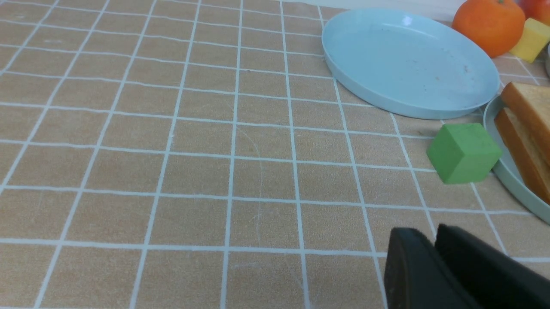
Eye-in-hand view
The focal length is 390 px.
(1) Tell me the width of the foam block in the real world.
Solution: Around 4.8 cm, I'd say.
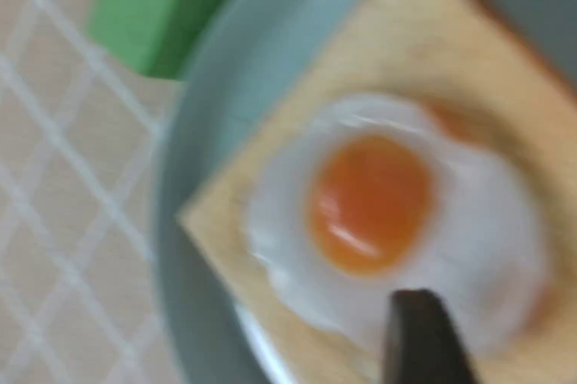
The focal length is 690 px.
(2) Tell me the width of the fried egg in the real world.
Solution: Around 8.0 cm, I'd say.
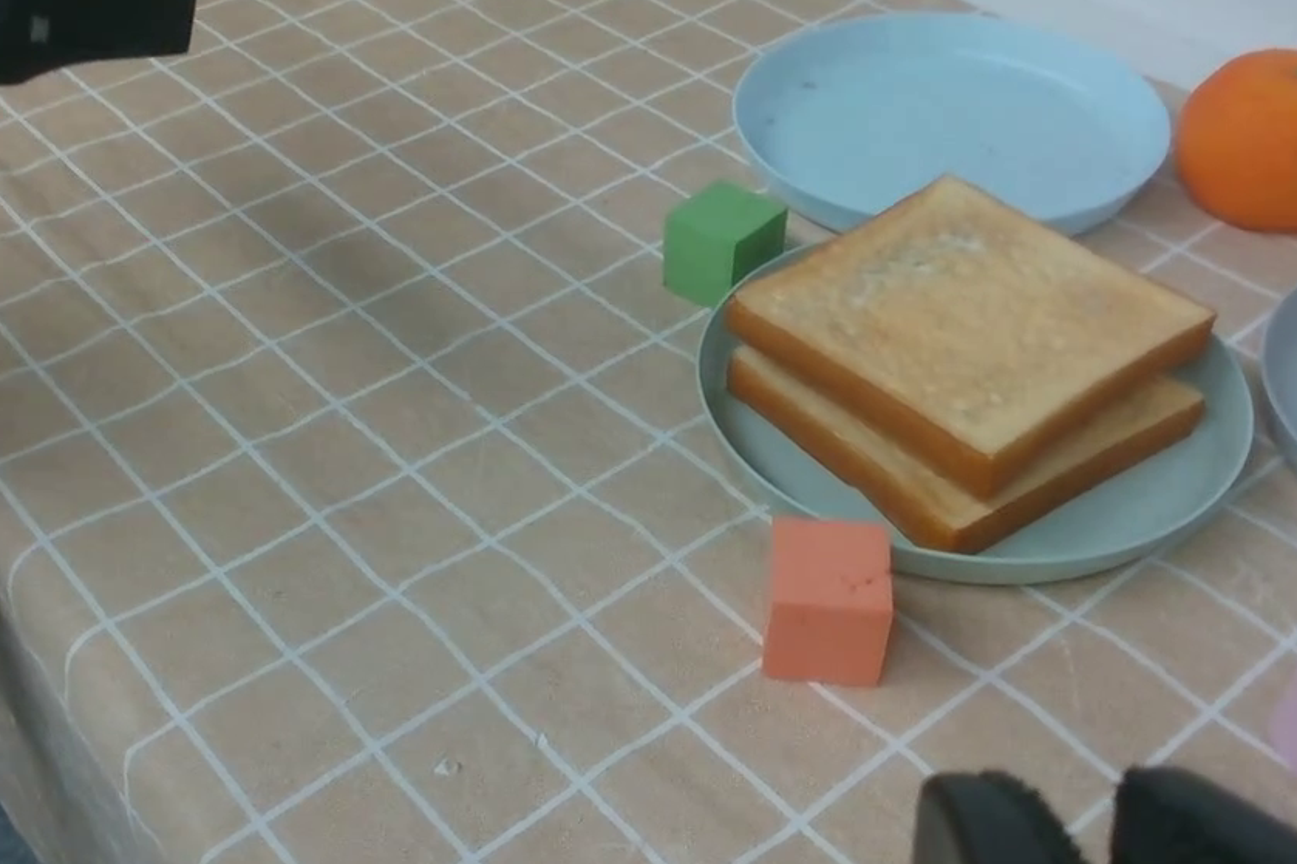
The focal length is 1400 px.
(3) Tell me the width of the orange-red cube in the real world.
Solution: Around 3.5 cm, I'd say.
